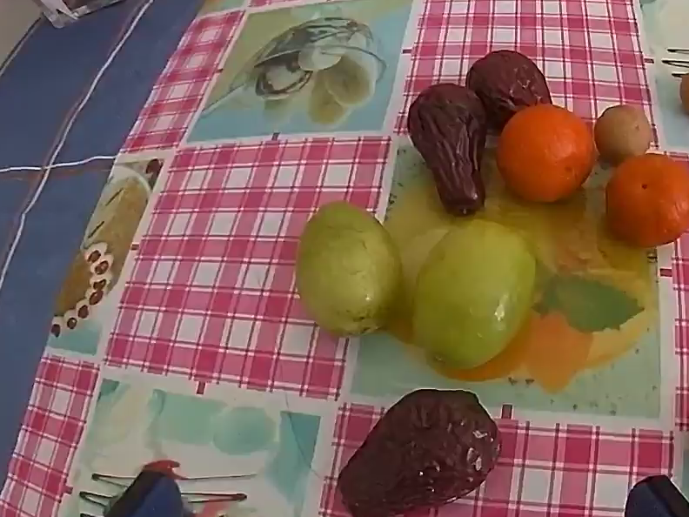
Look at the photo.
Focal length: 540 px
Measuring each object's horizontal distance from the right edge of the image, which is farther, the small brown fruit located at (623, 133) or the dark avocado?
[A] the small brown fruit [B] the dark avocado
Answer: B
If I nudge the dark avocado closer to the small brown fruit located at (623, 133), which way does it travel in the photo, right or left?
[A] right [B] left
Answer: A
